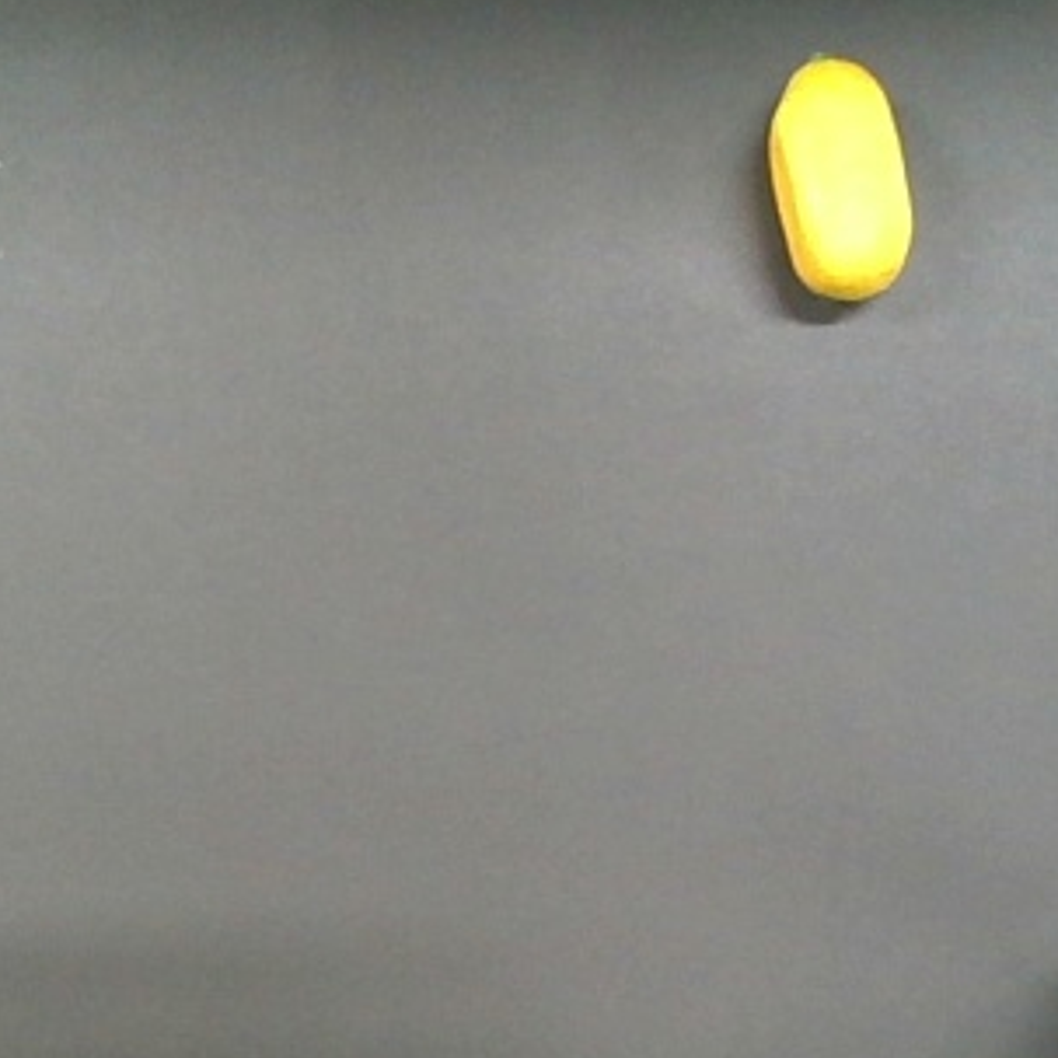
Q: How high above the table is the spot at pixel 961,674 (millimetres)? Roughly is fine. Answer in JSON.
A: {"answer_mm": 0}
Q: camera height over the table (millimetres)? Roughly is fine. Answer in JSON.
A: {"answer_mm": 550}
